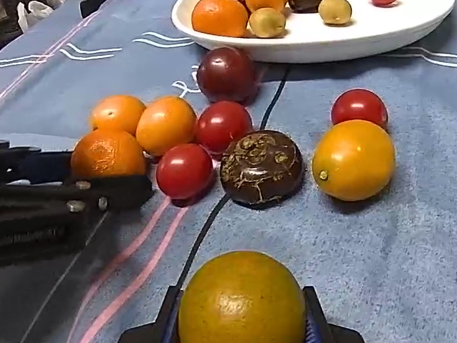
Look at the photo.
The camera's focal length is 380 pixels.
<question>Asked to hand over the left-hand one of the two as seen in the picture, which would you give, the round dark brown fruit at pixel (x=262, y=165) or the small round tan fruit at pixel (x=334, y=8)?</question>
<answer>the round dark brown fruit</answer>
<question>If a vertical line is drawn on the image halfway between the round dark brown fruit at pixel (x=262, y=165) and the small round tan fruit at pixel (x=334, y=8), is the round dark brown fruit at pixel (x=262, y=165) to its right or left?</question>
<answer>left</answer>
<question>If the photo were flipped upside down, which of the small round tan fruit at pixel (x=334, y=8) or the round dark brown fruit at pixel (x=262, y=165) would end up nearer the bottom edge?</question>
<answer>the small round tan fruit</answer>
